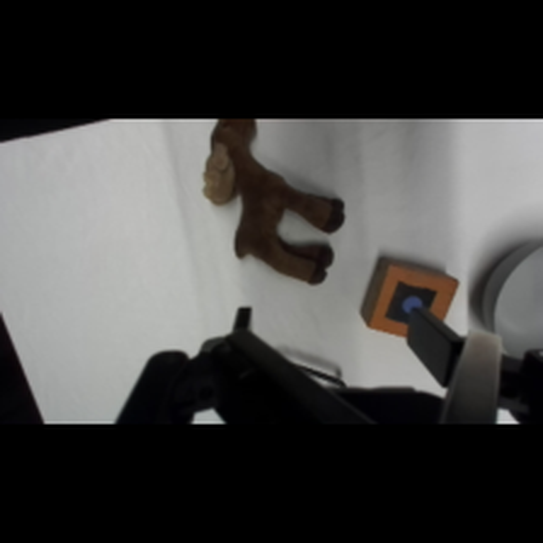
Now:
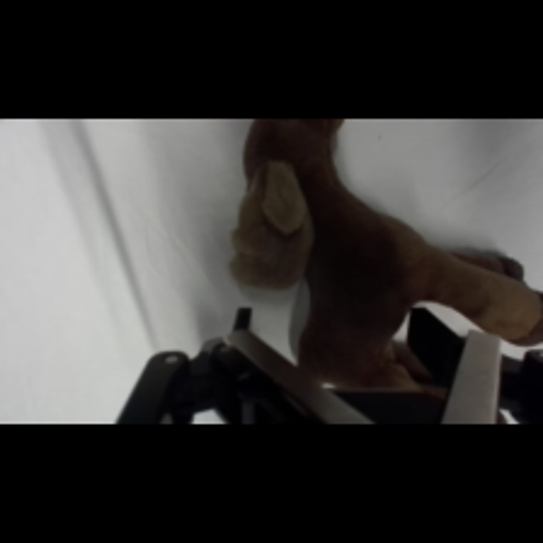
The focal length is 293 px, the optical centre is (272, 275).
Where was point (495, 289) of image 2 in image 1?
[307, 201]
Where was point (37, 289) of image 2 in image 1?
[113, 202]
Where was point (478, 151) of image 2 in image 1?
[322, 145]
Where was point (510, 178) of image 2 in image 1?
[338, 159]
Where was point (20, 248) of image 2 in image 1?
[108, 181]
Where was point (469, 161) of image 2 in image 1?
[318, 150]
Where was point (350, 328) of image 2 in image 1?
[250, 218]
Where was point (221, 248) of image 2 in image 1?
[202, 186]
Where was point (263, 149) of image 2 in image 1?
[215, 138]
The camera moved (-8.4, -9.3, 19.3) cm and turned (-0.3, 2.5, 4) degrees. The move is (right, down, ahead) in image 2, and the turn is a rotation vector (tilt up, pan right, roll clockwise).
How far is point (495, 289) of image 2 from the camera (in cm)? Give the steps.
Same point in image 1: (307, 201)
Lens distortion: small
Without the rotation = (307, 201) rotated by (0.3, -2.5, -4) degrees = (289, 198)
Disparity in x = 289 - 495 = -206 px
Pixels from centre = 289 - 272 = 17 px
Depth = (focal length × move right - pixels from centre × move ahead) / disparity = (293 × (-8.4) - 17 × 19.3) / (-206) = (-2461.2 - 328.1) / (-206) = -2789.3 / (-206) = 13.5 cm
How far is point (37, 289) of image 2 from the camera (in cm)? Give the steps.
Same point in image 1: (113, 202)
Lens distortion: small
Without the rotation = (113, 202) rotated by (0.3, -2.5, -4) degrees = (91, 211)
Disparity in y = 211 - 289 = -78 px
Pixels from centre = 211 - 275 = -64 px
Depth = (focal length × move down - pixels from centre × move ahead) / disparity = (293 × (-9.3) - (-64) × 19.3) / (-78) = (-2724.9 - (-1235.2)) / (-78) = -1489.7 / (-78) = 19.1 cm
